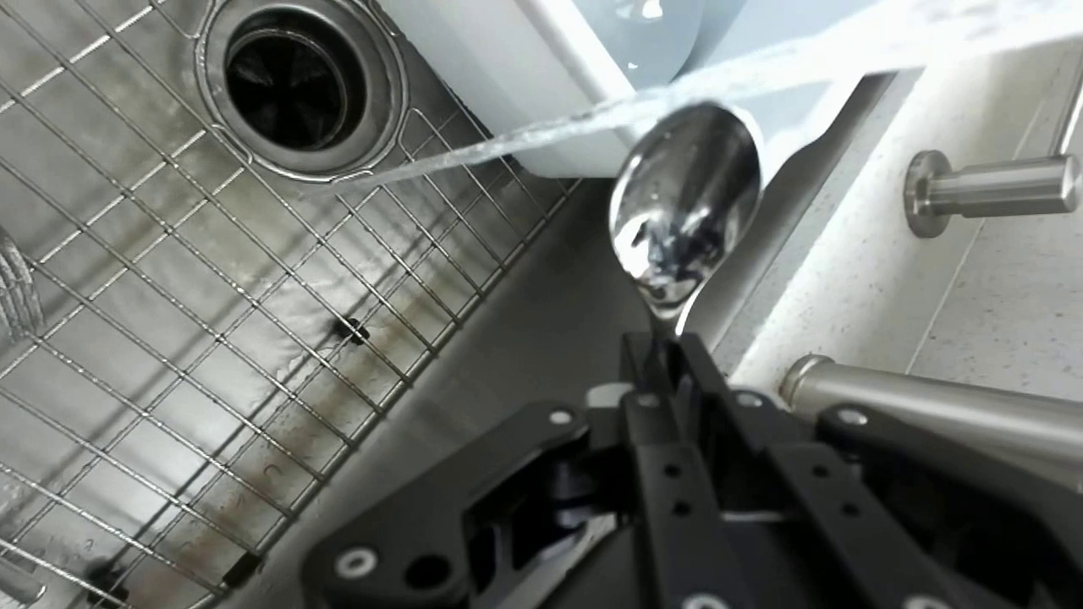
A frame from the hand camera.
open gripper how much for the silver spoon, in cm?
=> ~4.8cm
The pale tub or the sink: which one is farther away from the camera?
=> The sink
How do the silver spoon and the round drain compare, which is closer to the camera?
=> The silver spoon
